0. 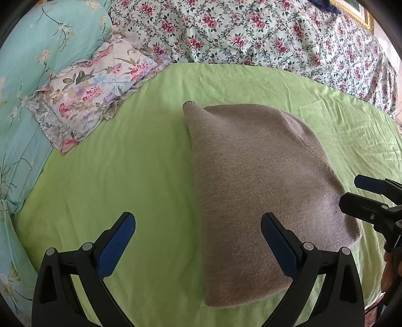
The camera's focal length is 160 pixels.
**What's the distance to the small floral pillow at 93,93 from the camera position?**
About 31.6 centimeters

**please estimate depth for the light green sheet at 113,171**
About 27.6 centimeters

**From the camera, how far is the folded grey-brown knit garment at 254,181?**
About 17.4 centimeters

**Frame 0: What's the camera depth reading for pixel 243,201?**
About 16.2 centimeters

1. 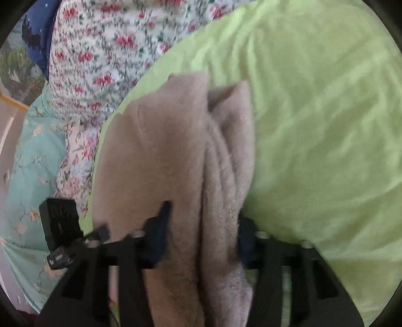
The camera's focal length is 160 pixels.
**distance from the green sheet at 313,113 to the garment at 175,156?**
About 10.2 centimeters

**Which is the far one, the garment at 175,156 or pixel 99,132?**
Pixel 99,132

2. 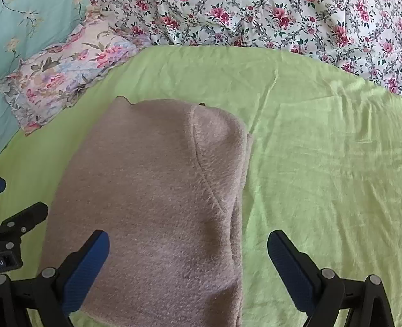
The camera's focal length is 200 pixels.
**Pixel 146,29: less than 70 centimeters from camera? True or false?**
True

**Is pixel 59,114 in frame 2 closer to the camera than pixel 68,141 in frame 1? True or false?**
True

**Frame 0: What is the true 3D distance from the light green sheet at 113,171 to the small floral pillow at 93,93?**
About 24.7 centimeters

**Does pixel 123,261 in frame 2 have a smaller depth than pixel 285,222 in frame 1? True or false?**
False

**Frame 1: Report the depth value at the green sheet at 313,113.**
About 7.6 centimeters

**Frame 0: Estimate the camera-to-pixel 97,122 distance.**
About 35.1 centimeters

